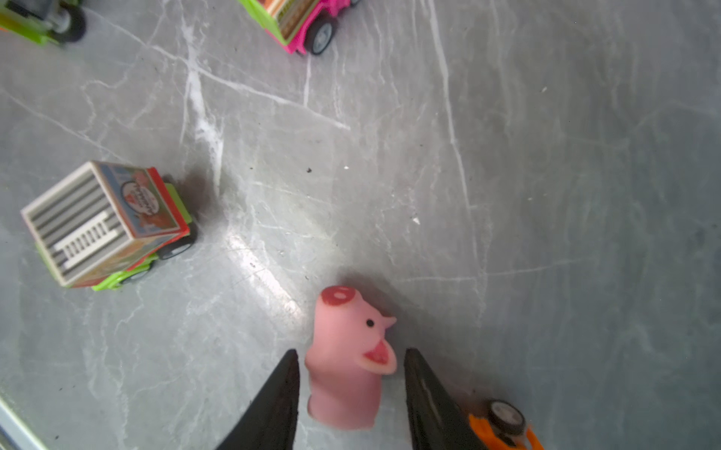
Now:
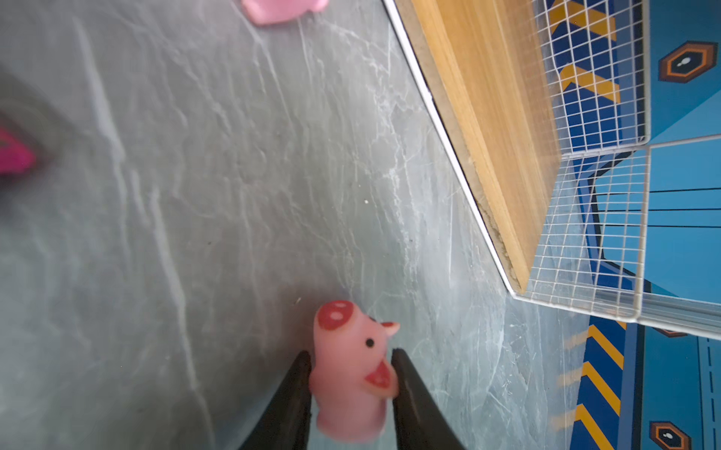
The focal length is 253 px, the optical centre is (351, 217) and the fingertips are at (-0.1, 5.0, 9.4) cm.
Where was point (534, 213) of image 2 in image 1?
out of view
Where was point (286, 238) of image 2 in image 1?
[533, 25]
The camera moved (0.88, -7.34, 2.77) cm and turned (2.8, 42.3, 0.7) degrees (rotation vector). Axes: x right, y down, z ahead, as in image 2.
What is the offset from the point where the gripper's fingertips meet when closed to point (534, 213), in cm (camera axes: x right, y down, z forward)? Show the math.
In image 1: out of view, so can't triangulate
Depth ≈ 24.1 cm
Right of the camera = (x - centre x) · depth / focal length = (534 - 351) · 24.1 / 253 = 17.4 cm
Down from the camera = (y - centre y) · depth / focal length = (213 - 217) · 24.1 / 253 = -0.4 cm
Offset = (right, down, depth) - fingertips = (17.4, -0.4, 24.1) - (-0.1, 5.0, 9.4) = (17.5, -5.4, 14.7) cm
Between the fingers? no
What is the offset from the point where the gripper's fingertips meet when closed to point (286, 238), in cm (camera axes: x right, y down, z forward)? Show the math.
In image 1: (533, 25)
Lens distortion: small, but non-square pixels can throw off triangulation
Depth ≈ 9.7 cm
Right of the camera = (x - centre x) · depth / focal length = (286 - 351) · 9.7 / 253 = -2.5 cm
Down from the camera = (y - centre y) · depth / focal length = (238 - 217) · 9.7 / 253 = 0.8 cm
Offset = (right, down, depth) - fingertips = (-2.5, 0.8, 9.7) - (-0.1, 5.0, 9.4) = (-2.4, -4.2, 0.3) cm
Between the fingers? no
